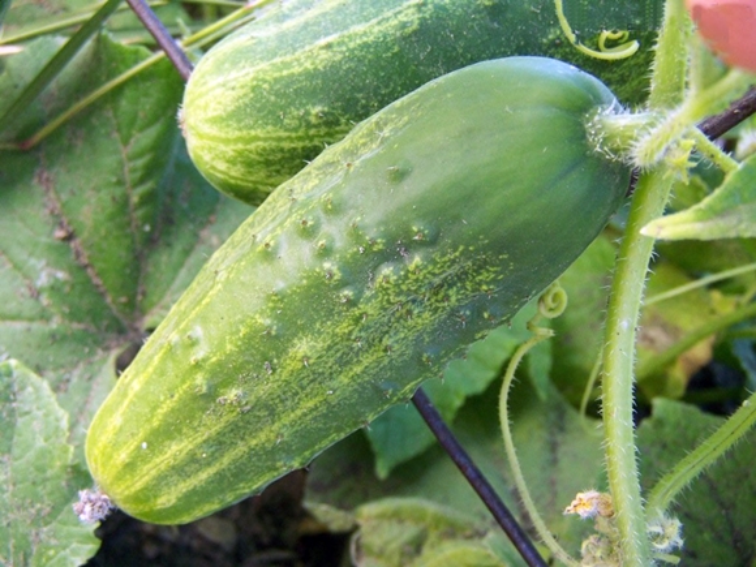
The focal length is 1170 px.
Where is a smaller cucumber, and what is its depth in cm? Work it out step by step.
Pixel: (360, 284)
Opposite edges: (106, 492), (602, 85)
Span in pixels = √((602 - 106)² + (492 - 85)²) = 642 px
Real span ≈ 12.0 cm
Depth = focal length × real span / span in pixels = 1170 × 12.0 / 642 = 21.9 cm
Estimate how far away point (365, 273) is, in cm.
21.4
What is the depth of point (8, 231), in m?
0.29
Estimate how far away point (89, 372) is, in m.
0.29
